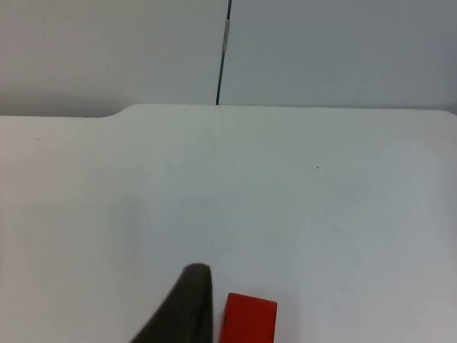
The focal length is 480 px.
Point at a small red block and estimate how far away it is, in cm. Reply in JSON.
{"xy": [249, 322], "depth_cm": 44.7}
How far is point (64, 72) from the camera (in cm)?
61.5
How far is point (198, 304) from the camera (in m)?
0.092
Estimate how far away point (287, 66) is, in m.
0.638
